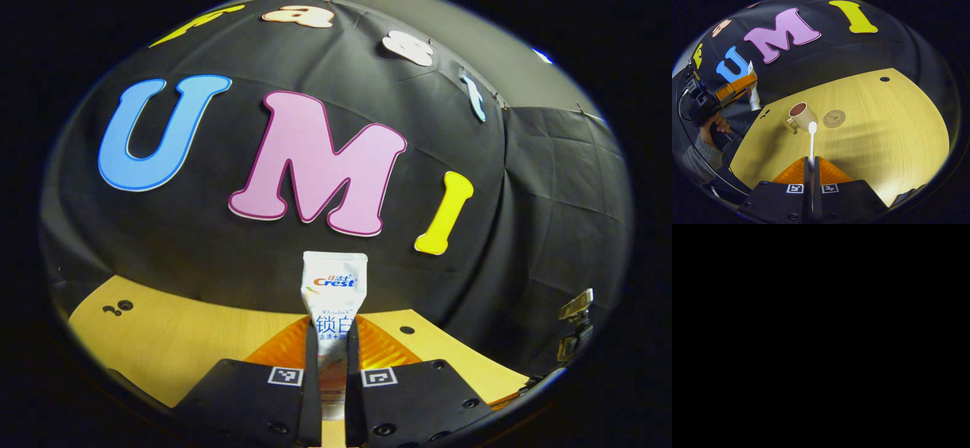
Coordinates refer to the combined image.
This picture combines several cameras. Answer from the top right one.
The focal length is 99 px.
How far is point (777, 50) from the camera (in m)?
0.427
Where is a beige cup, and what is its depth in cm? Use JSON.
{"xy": [802, 117], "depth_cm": 32.9}
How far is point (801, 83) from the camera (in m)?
0.635
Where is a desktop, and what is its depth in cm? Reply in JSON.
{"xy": [872, 130], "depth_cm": 24.5}
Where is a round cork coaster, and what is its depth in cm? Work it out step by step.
Location: (834, 118)
Endpoints: (823, 122), (845, 114)
Size in the image = sqrt((845 - 823)^2 + (122 - 114)^2) = 23 px
Real size: about 9.0 cm
Distance from the camera = focal length * real size / size in the image = 99 * 9.0 / 23 = 38.7 cm
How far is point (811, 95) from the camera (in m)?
0.598
